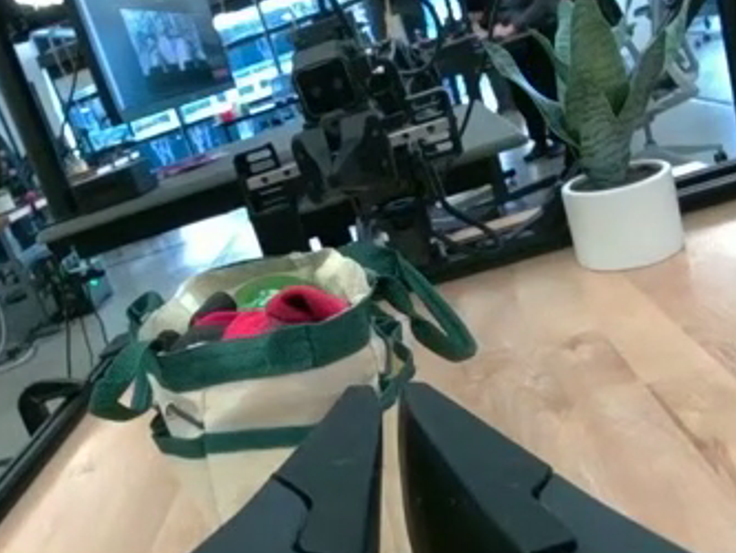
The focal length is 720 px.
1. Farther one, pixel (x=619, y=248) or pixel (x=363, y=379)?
pixel (x=619, y=248)
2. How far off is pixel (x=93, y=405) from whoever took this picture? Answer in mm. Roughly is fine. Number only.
336
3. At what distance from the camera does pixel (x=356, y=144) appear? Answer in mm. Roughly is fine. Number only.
541
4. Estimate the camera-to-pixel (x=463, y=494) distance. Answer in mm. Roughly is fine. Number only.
74
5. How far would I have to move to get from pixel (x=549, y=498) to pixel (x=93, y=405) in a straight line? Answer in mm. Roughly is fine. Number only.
308
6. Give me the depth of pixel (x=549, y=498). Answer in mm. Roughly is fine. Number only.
70
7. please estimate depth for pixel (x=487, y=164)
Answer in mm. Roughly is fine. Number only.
1042
